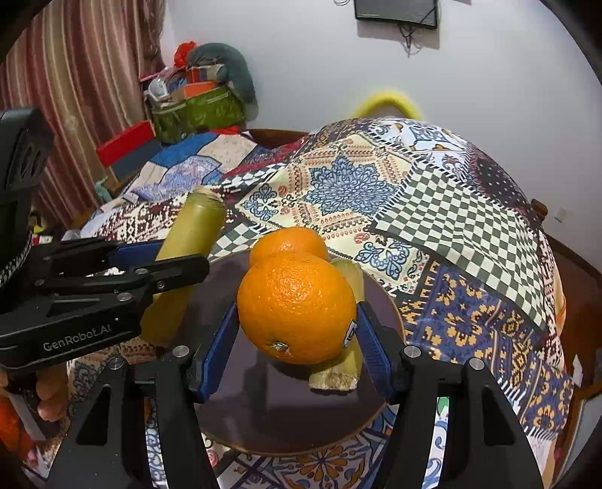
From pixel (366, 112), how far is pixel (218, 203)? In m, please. Approximately 1.255 m.
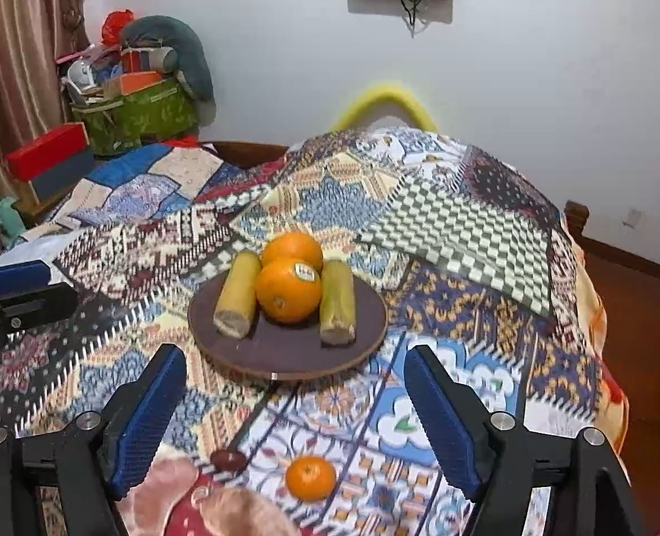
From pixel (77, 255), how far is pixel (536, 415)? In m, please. Approximately 0.594 m.
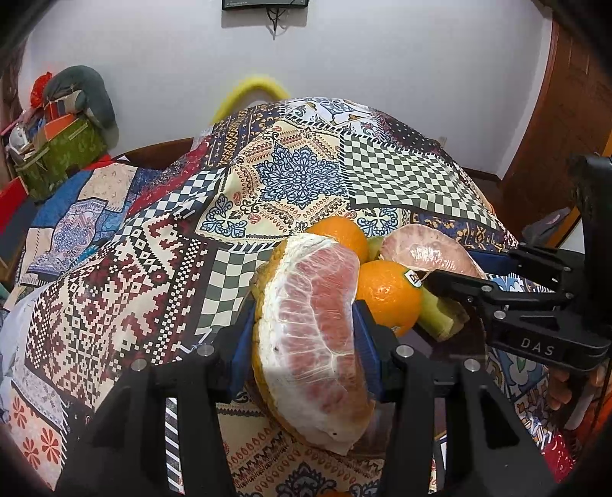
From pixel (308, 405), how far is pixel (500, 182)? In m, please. Approximately 2.424 m.
